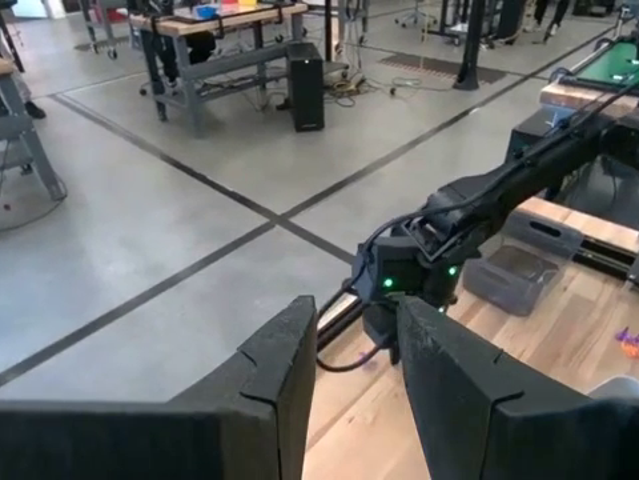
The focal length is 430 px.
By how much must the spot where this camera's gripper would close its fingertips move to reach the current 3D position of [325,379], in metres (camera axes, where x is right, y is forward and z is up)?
(-0.002, 0.505, -0.179)

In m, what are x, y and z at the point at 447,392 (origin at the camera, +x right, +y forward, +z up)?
(0.022, 0.074, -0.026)

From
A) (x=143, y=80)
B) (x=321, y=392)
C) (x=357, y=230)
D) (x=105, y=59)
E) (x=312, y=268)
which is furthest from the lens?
(x=105, y=59)

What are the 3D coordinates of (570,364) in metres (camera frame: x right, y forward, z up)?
(0.366, 0.620, -0.182)

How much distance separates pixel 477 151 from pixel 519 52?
10.308 feet

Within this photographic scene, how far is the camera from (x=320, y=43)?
4.81m

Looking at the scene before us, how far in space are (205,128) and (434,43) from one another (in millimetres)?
3668

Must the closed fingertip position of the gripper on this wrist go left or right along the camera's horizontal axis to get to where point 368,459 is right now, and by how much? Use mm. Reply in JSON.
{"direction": "right", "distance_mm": 48}

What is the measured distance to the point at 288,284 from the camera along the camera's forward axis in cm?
208.0

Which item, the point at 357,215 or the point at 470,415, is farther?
the point at 357,215

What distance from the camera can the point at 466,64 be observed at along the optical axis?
442.2 centimetres

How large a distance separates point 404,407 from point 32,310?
2016mm

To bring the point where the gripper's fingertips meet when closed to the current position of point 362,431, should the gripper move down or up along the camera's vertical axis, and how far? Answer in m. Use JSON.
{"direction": "down", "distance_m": 0.225}

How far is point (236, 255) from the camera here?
2.29 m

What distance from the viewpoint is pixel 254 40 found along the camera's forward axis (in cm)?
382.0

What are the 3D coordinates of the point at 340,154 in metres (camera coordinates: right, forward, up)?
(0.156, 3.258, 0.646)

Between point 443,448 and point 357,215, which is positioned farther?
point 357,215

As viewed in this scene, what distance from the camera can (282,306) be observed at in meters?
1.96

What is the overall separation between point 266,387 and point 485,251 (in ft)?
2.71

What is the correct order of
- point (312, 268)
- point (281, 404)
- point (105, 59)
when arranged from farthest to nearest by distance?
point (105, 59)
point (312, 268)
point (281, 404)

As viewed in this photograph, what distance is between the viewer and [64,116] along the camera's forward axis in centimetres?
406.2

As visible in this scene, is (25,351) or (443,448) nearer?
(443,448)

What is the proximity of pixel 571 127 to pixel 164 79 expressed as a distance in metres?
4.01

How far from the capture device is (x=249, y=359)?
0.233 feet

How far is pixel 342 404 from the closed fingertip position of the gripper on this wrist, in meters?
0.51

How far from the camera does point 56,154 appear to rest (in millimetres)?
3402

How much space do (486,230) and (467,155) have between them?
2.90m
